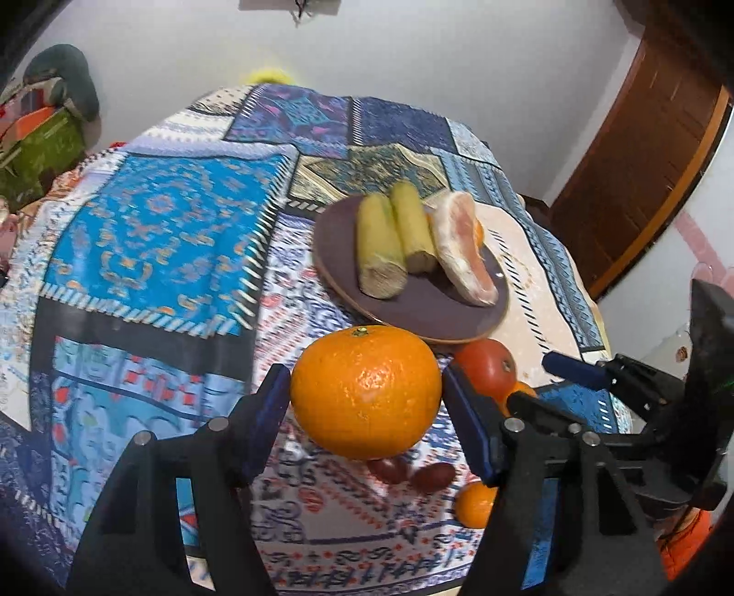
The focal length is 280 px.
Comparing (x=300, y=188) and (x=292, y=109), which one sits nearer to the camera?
(x=300, y=188)

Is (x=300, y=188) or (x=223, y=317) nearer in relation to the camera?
(x=223, y=317)

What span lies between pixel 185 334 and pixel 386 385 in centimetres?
15.3

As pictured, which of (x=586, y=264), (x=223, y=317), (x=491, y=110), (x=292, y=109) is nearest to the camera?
(x=223, y=317)

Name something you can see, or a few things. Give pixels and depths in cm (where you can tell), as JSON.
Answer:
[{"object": "patterned tablecloth", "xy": [161, 239], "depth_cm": 19.6}, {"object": "dark plate", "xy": [436, 317], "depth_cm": 22.7}, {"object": "wooden door", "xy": [642, 161]}]

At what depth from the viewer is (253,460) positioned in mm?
66

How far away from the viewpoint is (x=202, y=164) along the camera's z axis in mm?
291

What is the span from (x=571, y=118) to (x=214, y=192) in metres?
2.16

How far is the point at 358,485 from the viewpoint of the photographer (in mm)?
141

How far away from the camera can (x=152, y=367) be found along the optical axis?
0.14 metres

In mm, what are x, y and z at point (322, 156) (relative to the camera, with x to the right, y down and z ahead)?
(-67, -206, 377)

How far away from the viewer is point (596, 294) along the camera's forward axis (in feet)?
3.40

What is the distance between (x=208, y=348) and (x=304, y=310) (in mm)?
76

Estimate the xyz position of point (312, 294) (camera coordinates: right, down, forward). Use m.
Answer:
(-0.042, -0.001, 0.212)

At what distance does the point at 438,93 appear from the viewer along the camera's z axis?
1.11 meters

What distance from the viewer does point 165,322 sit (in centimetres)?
16.7

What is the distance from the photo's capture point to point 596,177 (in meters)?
1.38

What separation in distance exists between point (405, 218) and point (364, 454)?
207mm
